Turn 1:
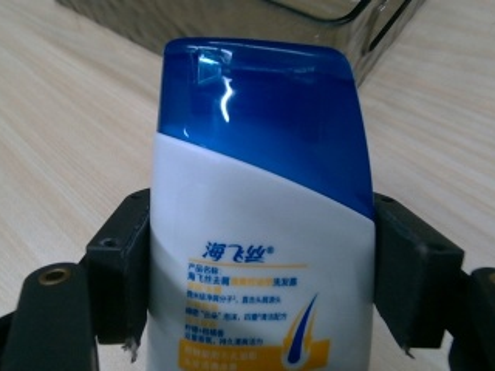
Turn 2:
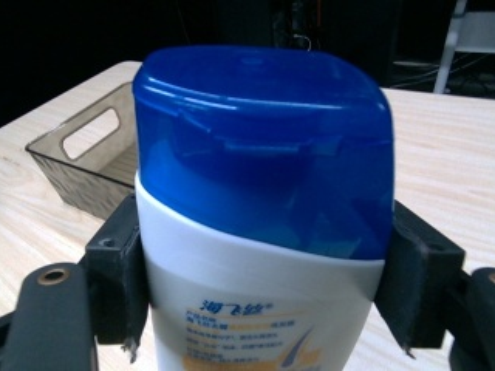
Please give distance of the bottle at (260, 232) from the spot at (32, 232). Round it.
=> approximately 14 inches
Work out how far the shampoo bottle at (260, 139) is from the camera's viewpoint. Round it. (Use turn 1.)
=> approximately 3 inches
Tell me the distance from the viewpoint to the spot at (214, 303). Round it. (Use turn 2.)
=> approximately 3 inches
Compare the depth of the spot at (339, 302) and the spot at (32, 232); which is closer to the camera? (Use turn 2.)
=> the spot at (339, 302)
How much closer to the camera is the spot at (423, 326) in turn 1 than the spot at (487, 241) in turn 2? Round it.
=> 8 inches
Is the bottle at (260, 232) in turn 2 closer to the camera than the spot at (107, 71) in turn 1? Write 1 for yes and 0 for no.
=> 1
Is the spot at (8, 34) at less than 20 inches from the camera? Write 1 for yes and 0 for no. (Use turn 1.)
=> 1
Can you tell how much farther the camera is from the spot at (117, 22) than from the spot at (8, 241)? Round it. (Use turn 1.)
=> approximately 2 inches
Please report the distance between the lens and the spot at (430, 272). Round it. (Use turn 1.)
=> approximately 3 inches
